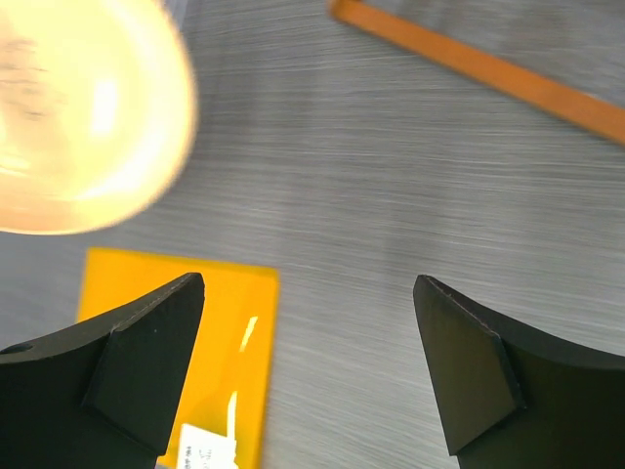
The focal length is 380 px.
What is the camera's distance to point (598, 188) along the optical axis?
29.1 centimetres

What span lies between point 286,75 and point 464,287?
0.286m

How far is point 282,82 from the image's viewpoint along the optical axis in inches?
16.51

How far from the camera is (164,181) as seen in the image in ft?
0.913

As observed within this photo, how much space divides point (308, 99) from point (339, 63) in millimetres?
48

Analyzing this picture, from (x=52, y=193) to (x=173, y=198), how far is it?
201 mm

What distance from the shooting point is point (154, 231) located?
19.16 inches

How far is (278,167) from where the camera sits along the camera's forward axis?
0.415 meters

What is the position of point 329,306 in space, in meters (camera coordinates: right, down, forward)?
(0.015, 0.071, 0.379)

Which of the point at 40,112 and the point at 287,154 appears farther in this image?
the point at 287,154

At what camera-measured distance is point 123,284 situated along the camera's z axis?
1.637 feet

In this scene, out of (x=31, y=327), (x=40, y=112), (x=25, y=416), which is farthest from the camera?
(x=31, y=327)

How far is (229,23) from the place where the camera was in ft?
1.502

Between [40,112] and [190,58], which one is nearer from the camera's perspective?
[40,112]

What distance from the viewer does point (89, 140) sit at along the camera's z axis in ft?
0.865

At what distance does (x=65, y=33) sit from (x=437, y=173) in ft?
0.965

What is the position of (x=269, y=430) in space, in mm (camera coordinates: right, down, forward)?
(-47, 205, 397)
